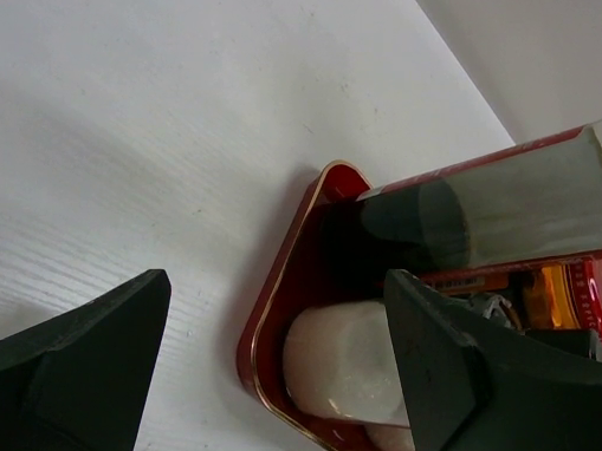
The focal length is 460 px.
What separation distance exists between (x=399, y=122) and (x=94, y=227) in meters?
0.302

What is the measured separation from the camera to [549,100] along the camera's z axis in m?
0.614

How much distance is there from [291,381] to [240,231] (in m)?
0.085

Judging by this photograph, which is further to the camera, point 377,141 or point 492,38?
point 492,38

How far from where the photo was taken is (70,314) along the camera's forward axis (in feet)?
0.332

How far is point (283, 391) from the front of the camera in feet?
0.808

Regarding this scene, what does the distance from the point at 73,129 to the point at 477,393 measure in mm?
189

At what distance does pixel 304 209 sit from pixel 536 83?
46.6 cm

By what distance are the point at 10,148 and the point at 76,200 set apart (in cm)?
3.1

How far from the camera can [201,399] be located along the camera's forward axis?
0.215 metres

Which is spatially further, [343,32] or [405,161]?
[405,161]

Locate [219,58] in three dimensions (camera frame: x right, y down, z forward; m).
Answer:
(-0.048, -0.098, 0.270)

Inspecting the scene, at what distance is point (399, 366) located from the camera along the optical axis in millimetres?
134

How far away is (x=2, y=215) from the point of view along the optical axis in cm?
17.0

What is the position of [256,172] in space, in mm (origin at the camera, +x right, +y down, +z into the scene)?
(-27, -31, 273)

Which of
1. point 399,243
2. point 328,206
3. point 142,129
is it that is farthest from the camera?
point 328,206

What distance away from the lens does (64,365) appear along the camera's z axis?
80 mm

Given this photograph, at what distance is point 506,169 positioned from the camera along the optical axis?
221 mm

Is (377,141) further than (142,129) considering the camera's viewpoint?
Yes

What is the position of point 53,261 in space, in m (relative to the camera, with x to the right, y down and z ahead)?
(-0.098, 0.014, 0.180)

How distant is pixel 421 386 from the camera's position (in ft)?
0.362

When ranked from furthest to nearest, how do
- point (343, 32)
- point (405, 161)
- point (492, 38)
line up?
point (492, 38) > point (405, 161) > point (343, 32)

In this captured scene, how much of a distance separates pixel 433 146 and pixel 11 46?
375 mm
